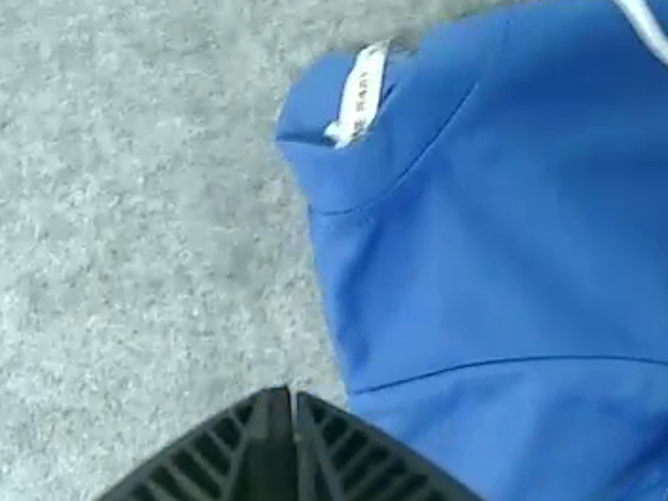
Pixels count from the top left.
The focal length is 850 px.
Tell me how much more distant the spot at pixel 33,433 is than the spot at pixel 203,494. I need it in millimetres. Digits only.
181
Tell me how much more distant the spot at pixel 84,441 is than the spot at pixel 375,466. I need it in millimetres. Digits only.
173
How far off is the spot at pixel 237,360 from whoever took this picture? I need it in millimetres. Digits only.
277
400 mm — is the spot at pixel 492,210 closer than that to the camera? (Y/N)
Y
distance from camera to the spot at pixel 303,174? I need it in millimetres. Digits only.
261
What is the Euclidean distance between the spot at pixel 492,210 and the spot at pixel 33,433? I need it in millimetres. Digits only.
169
